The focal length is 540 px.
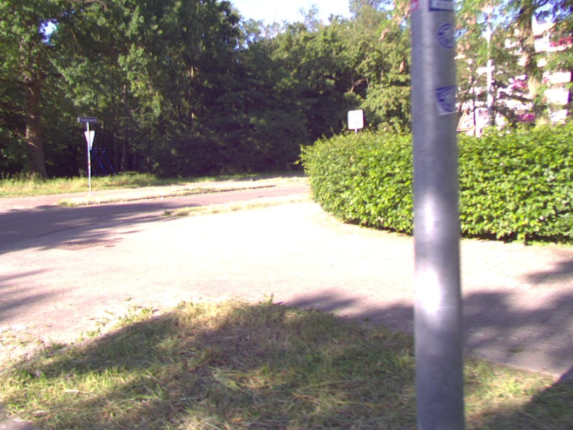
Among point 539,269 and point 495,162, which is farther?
point 495,162

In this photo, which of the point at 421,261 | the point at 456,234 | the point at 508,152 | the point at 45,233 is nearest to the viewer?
the point at 421,261

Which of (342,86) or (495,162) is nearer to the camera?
(495,162)

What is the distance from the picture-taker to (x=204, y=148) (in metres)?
36.1

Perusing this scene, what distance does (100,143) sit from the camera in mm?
50102

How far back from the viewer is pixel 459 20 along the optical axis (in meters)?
1.85

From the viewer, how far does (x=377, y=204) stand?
866cm

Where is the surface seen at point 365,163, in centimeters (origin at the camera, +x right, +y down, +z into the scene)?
(122, -79, 858)

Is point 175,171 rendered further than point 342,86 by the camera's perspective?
No

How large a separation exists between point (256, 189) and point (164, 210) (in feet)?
32.8

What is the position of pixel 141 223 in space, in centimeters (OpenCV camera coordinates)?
(-363, 22, 1325)

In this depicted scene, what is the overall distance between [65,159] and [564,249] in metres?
52.8

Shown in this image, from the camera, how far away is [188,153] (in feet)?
119

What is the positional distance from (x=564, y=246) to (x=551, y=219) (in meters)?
0.35

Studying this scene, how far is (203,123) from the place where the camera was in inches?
1627

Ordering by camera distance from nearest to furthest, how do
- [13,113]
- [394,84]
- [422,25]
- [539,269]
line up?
[422,25] → [539,269] → [13,113] → [394,84]

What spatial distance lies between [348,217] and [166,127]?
43.4 metres

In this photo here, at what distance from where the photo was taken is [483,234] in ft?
25.9

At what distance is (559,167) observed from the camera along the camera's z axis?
22.3ft

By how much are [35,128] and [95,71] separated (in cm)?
993

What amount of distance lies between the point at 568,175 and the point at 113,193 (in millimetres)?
21248

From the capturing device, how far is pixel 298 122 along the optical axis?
39.8m

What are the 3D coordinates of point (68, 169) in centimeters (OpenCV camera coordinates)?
(-2121, -423, 5049)
